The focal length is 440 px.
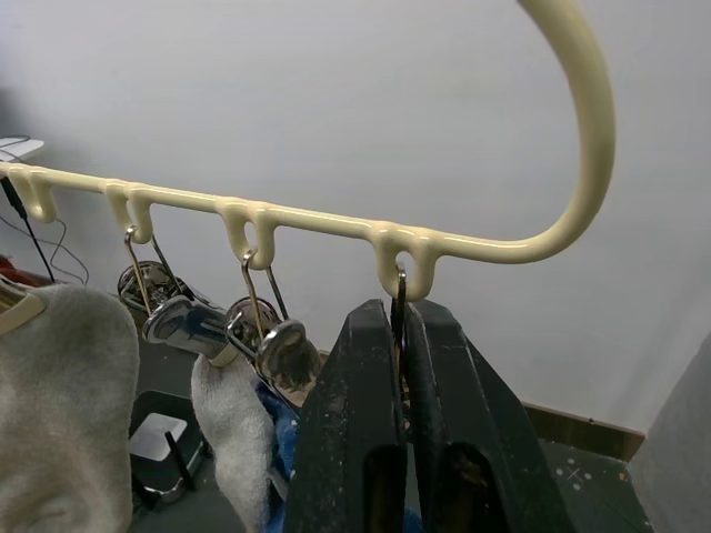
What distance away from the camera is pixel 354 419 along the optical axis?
2.45 inches

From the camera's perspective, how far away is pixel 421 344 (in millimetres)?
80

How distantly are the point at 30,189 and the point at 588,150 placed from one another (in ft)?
0.505

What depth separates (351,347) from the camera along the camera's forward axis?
77 millimetres

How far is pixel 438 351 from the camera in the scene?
75 mm

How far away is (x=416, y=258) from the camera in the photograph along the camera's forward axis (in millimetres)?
97

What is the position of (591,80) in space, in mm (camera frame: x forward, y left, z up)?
(69, -38, 30)

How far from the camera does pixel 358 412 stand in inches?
2.48

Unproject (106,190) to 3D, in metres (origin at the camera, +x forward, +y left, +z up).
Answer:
(0.123, 0.073, 0.021)

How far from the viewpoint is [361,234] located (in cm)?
10.3

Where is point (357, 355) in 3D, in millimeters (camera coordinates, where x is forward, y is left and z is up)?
(74, 0, -16)

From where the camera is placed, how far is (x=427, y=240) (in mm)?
95

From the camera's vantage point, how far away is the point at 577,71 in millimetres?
69

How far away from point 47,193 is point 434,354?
0.448 feet

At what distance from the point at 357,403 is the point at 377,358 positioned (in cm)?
1.1

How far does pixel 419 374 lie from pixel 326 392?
0.017 metres
